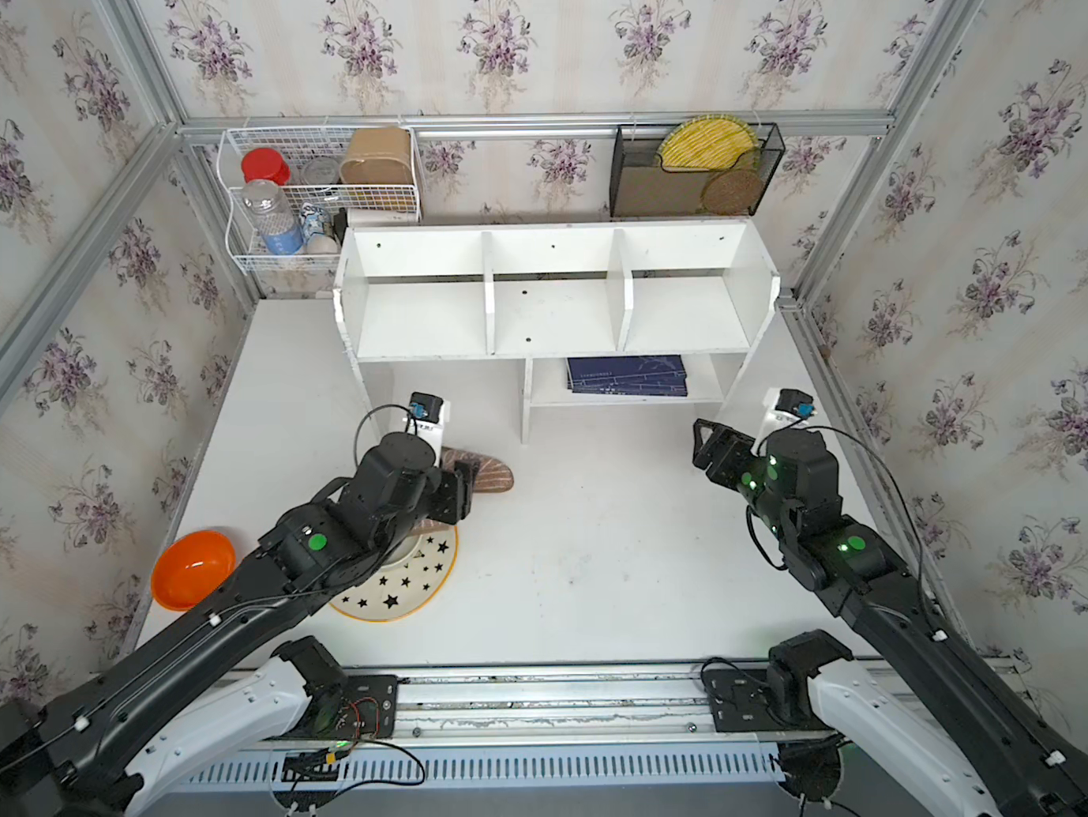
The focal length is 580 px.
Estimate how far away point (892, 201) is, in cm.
102.3
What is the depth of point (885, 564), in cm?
54.8
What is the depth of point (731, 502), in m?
0.935
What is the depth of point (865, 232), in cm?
109.2
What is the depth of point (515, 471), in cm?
96.5
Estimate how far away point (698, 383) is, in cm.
92.9
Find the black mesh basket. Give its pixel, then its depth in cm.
(643, 188), 97.4 cm
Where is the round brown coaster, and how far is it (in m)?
(733, 191), 0.989 m
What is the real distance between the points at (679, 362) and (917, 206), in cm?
48.2
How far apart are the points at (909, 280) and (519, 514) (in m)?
0.781
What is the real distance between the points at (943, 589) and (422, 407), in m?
0.865
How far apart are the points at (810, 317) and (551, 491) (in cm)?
74.0
